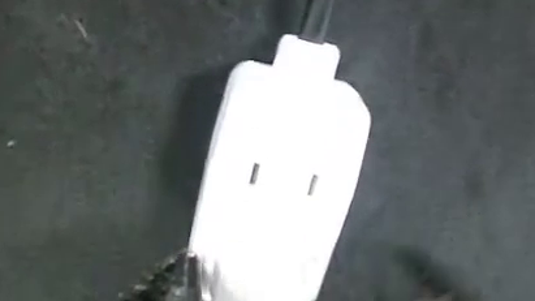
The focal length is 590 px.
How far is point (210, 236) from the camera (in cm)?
12.5
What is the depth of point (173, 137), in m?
0.131
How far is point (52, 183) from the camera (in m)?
0.134
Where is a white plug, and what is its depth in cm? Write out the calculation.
Location: (292, 128)
Endpoints: (199, 200), (337, 235)
Apparent size = sqrt((337 - 199)**2 + (235 - 200)**2) = 142 px
True size ~ 3.0 cm
Depth = focal length * true size / apparent size = 590 * 3.0 / 142 = 12.5 cm
